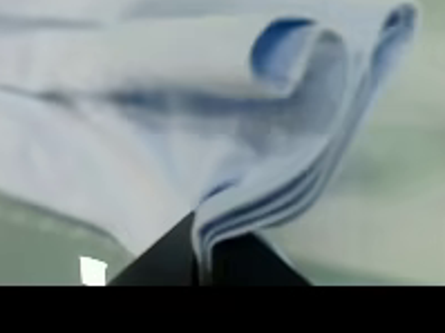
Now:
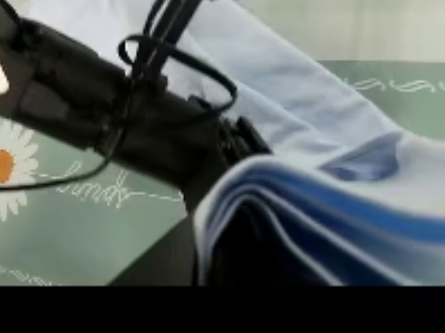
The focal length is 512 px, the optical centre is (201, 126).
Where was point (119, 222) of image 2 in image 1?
out of view
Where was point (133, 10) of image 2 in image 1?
out of view
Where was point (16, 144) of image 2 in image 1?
out of view
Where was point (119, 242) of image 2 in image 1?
out of view
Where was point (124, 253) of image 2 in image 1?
out of view
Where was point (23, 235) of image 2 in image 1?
out of view
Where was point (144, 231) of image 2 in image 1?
out of view
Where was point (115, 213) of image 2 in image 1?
out of view
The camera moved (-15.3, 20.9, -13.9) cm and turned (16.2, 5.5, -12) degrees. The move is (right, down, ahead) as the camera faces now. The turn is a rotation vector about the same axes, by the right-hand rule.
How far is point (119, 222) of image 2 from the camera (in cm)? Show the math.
Same point in image 1: out of view, so can't triangulate
Depth ~ 50.9 cm
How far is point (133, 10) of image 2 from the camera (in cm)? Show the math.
Same point in image 1: out of view, so can't triangulate
Depth ~ 53.2 cm
